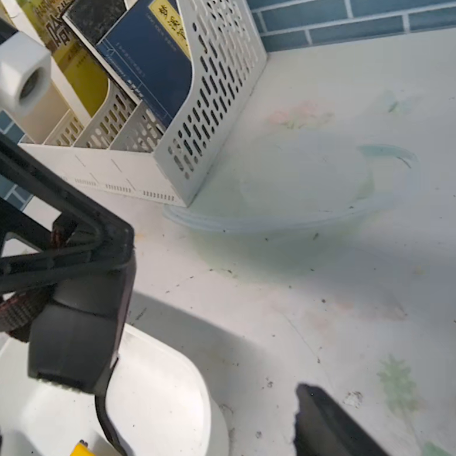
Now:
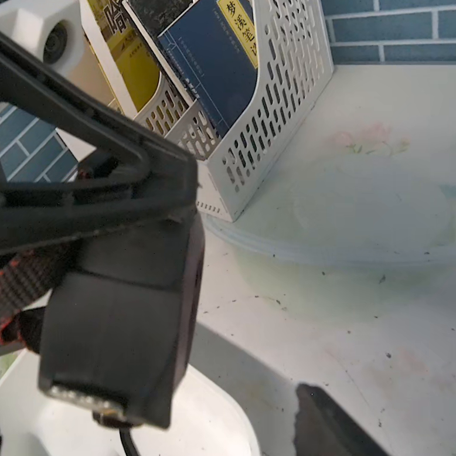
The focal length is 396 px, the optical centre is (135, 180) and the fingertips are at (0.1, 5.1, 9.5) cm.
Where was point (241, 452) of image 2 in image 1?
[201, 407]
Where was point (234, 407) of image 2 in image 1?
[194, 370]
